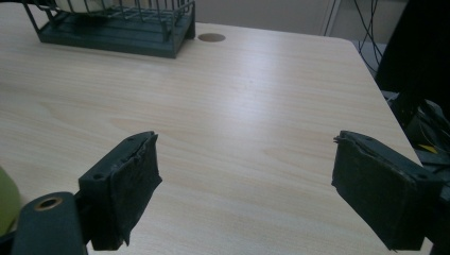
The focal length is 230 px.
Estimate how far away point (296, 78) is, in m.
0.301
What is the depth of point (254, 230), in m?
0.142
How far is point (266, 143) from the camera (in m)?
0.203
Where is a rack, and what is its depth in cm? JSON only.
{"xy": [138, 27], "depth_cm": 35.4}
